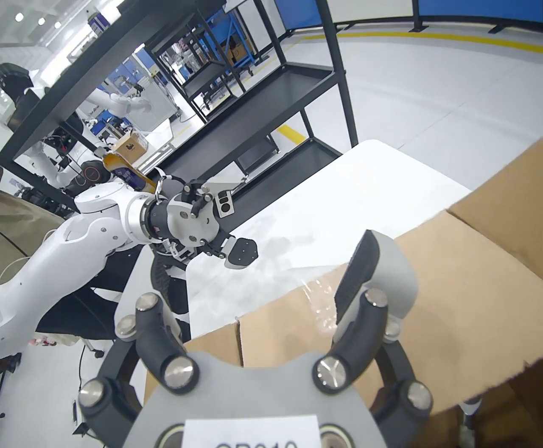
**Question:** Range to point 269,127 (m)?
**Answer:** approx. 0.536 meters

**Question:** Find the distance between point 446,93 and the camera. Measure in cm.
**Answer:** approx. 120.0 centimeters

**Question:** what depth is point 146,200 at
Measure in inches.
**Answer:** approx. 11.3 inches

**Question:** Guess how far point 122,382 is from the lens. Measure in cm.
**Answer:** approx. 6.7 centimeters

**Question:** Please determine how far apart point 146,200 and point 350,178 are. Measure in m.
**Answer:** approx. 0.404 meters

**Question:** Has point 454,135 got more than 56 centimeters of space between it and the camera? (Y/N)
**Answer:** Y

